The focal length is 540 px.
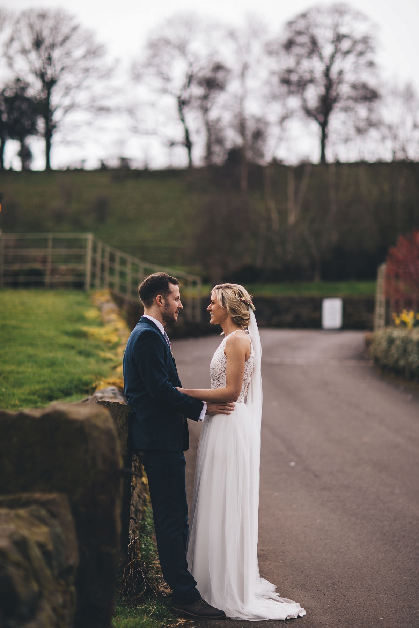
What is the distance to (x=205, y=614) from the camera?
3.46 m

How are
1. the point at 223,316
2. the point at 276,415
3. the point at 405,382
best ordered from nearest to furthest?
the point at 223,316 < the point at 276,415 < the point at 405,382

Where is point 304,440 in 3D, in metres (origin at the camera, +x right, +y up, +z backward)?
(1.51, -2.01, -8.48)

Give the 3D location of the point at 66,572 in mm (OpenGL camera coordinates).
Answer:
(-552, -997, -2064)

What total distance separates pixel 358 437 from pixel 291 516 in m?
3.45

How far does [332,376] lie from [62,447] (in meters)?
12.0

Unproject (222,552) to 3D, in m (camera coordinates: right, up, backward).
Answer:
(0.09, -1.64, -3.67)

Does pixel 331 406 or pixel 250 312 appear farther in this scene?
pixel 331 406

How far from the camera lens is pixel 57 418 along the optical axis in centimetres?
236

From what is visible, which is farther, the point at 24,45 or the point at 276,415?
the point at 24,45

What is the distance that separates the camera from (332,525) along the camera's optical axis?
5.35 m

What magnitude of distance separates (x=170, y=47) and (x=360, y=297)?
79.4 feet

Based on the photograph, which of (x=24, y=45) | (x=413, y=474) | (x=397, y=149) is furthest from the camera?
(x=24, y=45)

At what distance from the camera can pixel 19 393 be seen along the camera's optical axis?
634 centimetres

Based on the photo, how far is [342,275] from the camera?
29.5m

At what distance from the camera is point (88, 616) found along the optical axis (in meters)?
2.25

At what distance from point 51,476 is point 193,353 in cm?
1416

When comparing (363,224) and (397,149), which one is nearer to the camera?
(397,149)

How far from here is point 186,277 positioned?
74.1 feet

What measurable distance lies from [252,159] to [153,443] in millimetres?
30673

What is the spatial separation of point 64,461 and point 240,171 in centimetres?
3288

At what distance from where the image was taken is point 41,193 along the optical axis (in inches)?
1495

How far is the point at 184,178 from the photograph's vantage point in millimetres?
40250
